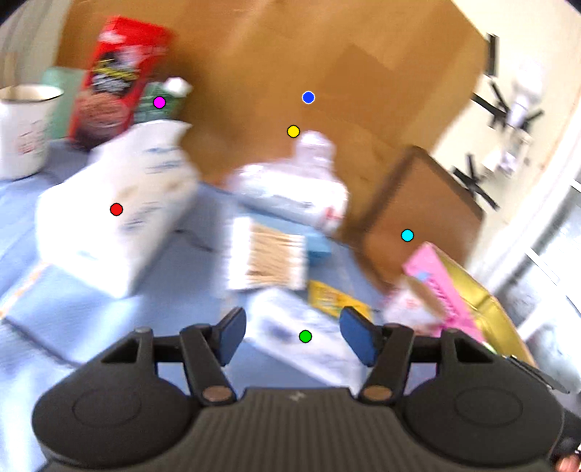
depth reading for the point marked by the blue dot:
15.8 inches.
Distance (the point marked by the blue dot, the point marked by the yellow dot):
2.6 inches.
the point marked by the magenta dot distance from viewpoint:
10.5 inches.
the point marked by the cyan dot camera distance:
20.6 inches.
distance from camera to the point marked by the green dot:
8.4 inches.
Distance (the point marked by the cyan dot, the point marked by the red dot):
20.2 inches.
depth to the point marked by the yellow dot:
17.0 inches.
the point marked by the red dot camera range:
5.6 inches.
